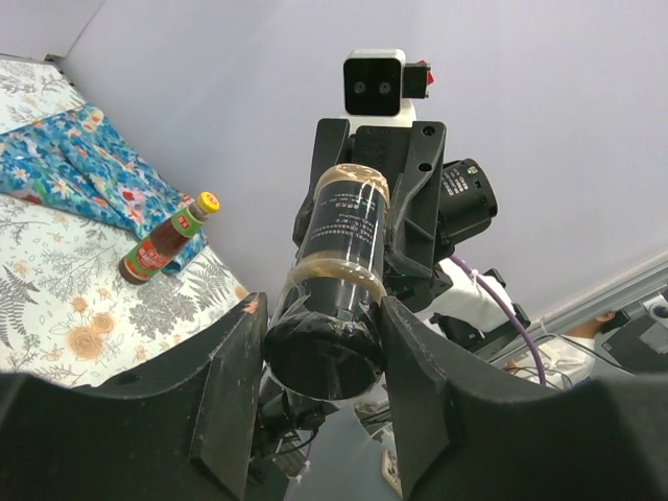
- Looking at this photo, what's the depth of the surface at (427, 128), in cm?
- The surface at (427, 128) sits about 26.4 cm away.
- Give the depth of the surface at (409, 175) relative to the camera. Use cm.
- It's 23.6 cm away.
- Depth of the surface at (422, 295) from the viewer, in cm?
- 38.7 cm, roughly.
- I want to know how far the surface at (386, 104) is from the camera. Use cm.
- About 29.4 cm from the camera.
- What distance separates the surface at (437, 177) from the camera, in cm?
- Its depth is about 25.9 cm.
- The surface at (355, 80) is how far from the camera, in cm?
- It's roughly 29.0 cm from the lens.
- The surface at (386, 104) from the surface at (422, 295), distance, in cm?
- Around 18.0 cm, point to point.
